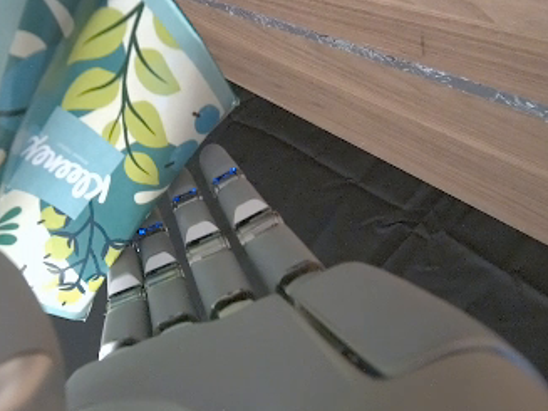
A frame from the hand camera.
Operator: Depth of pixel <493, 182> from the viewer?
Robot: The camera sees pixel <493, 182> at a depth of 512mm.
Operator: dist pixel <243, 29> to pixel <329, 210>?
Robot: Measured in 3D, the distance from pixel <243, 29> to pixel <329, 210> is 297mm.
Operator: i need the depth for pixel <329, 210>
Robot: Judging by eye, pixel <329, 210> is 677mm from the camera.
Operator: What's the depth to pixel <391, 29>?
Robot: The range from the camera to pixel <391, 29> is 378mm.
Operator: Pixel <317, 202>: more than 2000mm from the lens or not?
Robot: No.
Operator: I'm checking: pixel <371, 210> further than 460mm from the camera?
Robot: Yes.
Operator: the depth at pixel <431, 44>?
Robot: The depth of pixel <431, 44> is 367mm.
